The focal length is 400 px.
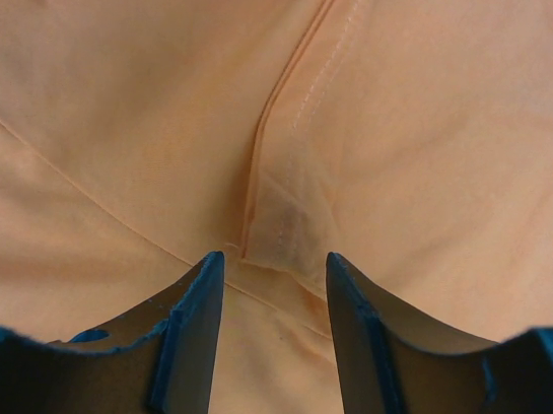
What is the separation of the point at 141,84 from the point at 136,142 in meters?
0.023

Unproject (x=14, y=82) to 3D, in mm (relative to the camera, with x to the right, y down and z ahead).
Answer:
(-96, -46, 145)

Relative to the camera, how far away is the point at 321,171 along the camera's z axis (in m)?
0.181

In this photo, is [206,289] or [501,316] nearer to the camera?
[206,289]

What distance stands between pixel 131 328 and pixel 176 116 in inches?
4.02

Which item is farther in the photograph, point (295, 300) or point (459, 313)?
point (459, 313)

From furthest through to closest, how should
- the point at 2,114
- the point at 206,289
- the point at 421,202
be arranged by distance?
the point at 421,202 > the point at 2,114 > the point at 206,289

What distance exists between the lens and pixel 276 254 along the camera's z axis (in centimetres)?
17.0

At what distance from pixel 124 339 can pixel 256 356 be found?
107mm

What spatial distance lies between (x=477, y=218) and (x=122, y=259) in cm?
17.6

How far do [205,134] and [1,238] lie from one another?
8.7 cm

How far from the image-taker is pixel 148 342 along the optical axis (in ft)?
0.231

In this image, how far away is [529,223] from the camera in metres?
0.221

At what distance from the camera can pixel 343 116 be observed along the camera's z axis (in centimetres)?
18.3

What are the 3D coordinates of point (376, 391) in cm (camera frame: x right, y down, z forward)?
(2.0, 3.6, 7.7)

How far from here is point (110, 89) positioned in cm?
15.4

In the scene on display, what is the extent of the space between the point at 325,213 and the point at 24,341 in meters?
0.151

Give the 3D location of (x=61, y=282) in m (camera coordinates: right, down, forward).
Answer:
(-0.080, 0.028, 0.146)

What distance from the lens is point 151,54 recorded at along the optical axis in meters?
0.158

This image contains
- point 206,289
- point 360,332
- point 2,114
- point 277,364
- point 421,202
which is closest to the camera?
point 360,332

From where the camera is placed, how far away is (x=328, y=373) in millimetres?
182

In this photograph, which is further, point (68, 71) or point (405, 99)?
point (405, 99)

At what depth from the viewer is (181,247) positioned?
0.163m
